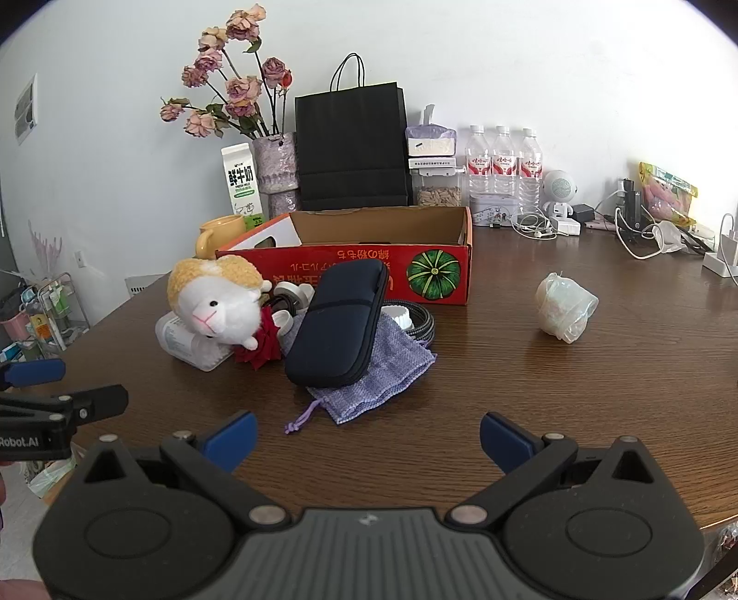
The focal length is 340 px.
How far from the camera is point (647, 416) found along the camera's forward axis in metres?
0.201

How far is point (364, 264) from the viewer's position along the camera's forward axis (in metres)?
0.322

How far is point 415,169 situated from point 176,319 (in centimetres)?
55.7

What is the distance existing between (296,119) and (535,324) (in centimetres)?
68.9

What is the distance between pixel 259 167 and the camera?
74.1cm

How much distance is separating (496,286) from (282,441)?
1.065ft

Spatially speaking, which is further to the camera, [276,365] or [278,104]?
[278,104]

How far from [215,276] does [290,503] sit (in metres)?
0.200

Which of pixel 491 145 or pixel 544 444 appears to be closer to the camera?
pixel 544 444

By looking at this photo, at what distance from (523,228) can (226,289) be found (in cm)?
59.2

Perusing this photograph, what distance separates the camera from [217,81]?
727 millimetres

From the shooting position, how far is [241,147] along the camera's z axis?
0.710 metres

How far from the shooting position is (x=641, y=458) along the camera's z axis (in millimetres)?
61

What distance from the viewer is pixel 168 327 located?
30.8 centimetres

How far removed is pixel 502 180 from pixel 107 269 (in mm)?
1600

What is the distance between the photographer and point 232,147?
70.2 centimetres

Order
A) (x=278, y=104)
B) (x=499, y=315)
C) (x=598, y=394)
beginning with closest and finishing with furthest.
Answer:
(x=598, y=394) < (x=499, y=315) < (x=278, y=104)

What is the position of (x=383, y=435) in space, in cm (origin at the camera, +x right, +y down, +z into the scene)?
(0.9, 7.1, 22.9)

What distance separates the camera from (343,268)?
0.328 m

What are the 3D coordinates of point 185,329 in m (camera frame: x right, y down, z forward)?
(-0.178, -0.003, 0.298)

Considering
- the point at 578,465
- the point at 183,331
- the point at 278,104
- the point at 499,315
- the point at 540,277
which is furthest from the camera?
the point at 278,104

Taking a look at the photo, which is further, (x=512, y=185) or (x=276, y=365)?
(x=512, y=185)

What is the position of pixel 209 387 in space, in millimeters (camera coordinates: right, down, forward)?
(-147, 50, 288)
